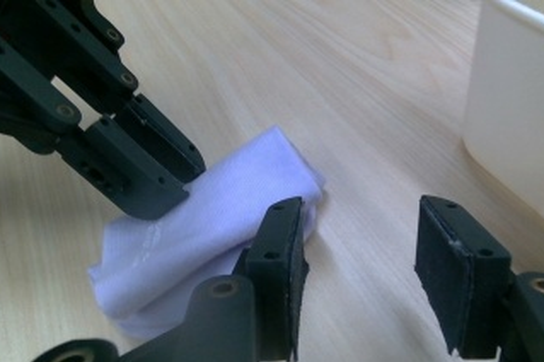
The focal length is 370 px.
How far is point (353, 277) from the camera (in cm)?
14.7
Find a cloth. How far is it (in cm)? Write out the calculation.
Pixel: (164, 253)
Opposite edges: (99, 303), (306, 164)
Span in pixels = √((306 - 99)² + (303 - 164)²) = 249 px
True span ≈ 8.8 cm
Distance = focal length · true span / span in pixels = 370 · 8.8 / 249 = 13.1 cm
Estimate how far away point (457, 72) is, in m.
0.201
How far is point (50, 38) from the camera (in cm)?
13.6
